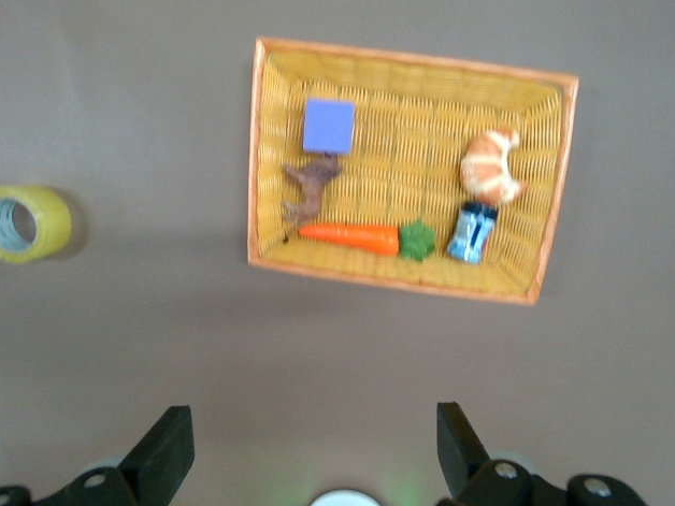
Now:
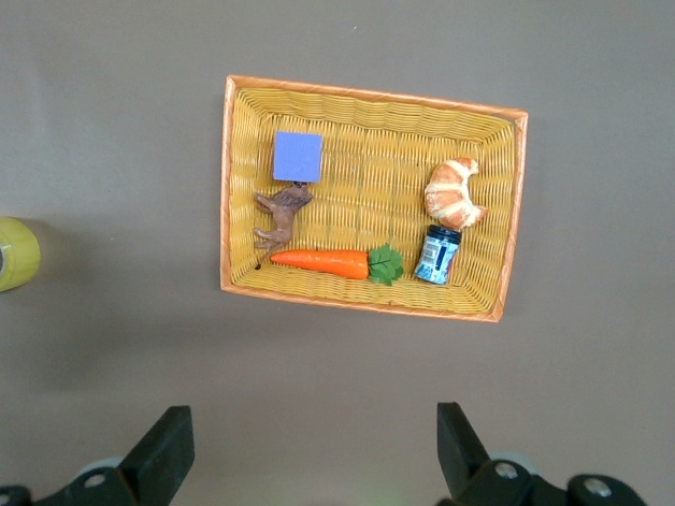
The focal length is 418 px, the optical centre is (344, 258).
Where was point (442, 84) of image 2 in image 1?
[484, 47]
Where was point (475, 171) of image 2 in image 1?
[516, 143]
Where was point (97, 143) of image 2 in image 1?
[124, 111]
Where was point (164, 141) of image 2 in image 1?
[192, 109]
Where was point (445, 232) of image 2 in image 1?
[481, 208]
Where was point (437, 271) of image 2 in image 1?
[471, 248]
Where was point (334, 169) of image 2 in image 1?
[366, 139]
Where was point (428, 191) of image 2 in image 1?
[464, 164]
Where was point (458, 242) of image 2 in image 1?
[494, 218]
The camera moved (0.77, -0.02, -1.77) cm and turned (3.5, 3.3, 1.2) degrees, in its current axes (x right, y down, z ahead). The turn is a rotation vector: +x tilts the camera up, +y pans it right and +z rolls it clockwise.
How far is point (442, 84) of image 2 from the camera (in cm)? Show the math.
Same point in image 1: (484, 47)
Lens distortion: small
Without the rotation = (484, 47) rotated by (-3.5, -3.3, -1.2) degrees = (450, 79)
Shift in x = 450 - 442 = 8 px, too small to triangulate
Depth: about 57.6 cm
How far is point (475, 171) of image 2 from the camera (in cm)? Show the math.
Same point in image 1: (516, 143)
Lens distortion: small
Without the rotation = (516, 143) rotated by (-3.5, -3.3, -1.2) degrees = (484, 169)
Shift in x = 484 - 475 = 9 px, too small to triangulate
Depth: about 57.3 cm
